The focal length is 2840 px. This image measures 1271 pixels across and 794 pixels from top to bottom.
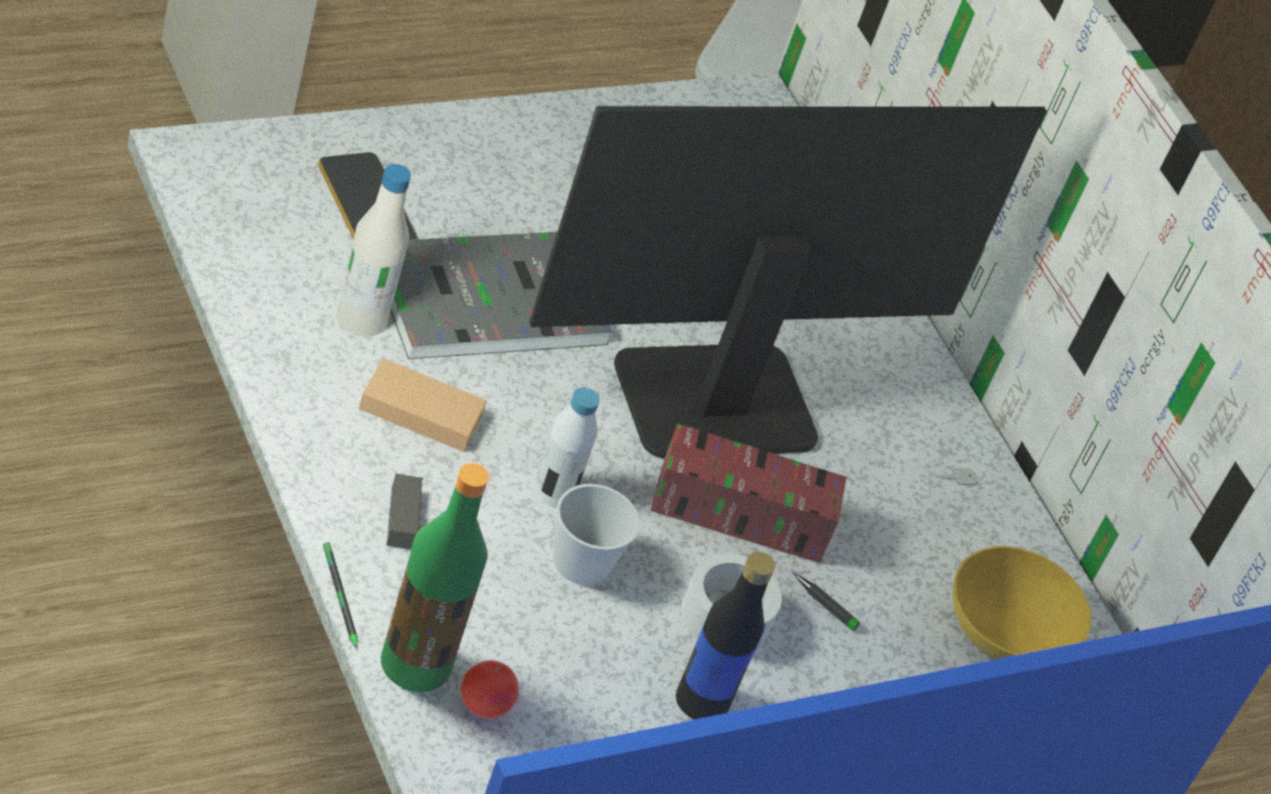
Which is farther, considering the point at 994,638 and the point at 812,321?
the point at 812,321

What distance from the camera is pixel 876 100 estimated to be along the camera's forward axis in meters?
3.587

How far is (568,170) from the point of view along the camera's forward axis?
3.551 m

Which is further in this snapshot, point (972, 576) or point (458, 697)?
point (972, 576)

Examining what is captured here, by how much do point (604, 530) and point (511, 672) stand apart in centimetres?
25.7

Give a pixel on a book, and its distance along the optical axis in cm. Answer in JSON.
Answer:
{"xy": [479, 298], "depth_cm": 332.1}

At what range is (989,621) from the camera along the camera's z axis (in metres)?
3.194

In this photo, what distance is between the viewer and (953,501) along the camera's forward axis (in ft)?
10.881

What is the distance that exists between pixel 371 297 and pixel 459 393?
149mm

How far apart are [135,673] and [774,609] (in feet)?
3.386

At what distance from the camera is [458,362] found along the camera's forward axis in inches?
128.91

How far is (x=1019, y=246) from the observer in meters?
3.339

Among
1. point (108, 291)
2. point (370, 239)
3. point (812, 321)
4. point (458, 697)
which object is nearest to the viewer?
point (458, 697)

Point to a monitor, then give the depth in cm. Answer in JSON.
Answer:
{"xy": [770, 242], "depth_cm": 312.1}

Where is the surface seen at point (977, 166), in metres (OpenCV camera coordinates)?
(0.378, -0.255, 3.136)

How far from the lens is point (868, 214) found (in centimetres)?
314.8

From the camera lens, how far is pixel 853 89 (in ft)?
11.921

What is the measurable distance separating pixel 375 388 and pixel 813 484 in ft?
1.646

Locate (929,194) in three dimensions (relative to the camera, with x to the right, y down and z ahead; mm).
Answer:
(327, -225, 3149)
